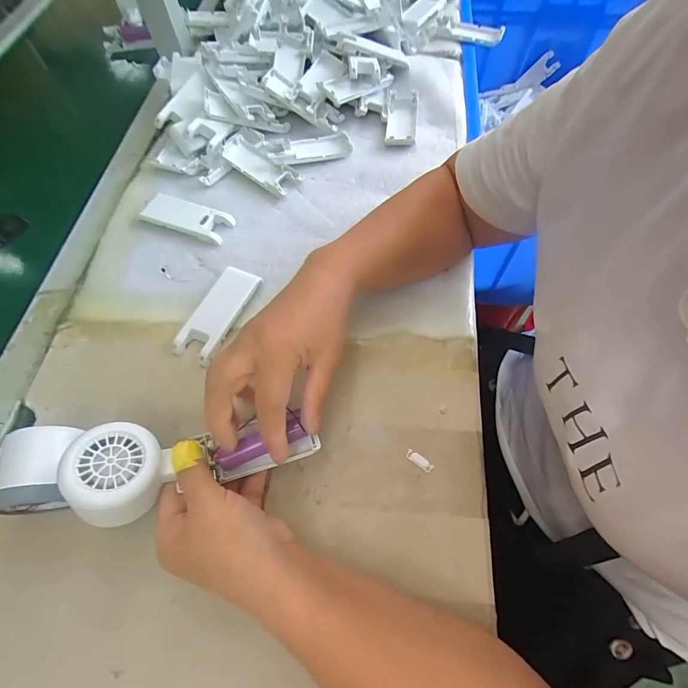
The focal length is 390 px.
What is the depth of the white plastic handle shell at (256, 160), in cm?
46.2
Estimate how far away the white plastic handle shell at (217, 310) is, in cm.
36.9
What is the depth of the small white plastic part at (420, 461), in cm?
31.3
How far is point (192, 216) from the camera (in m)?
0.416
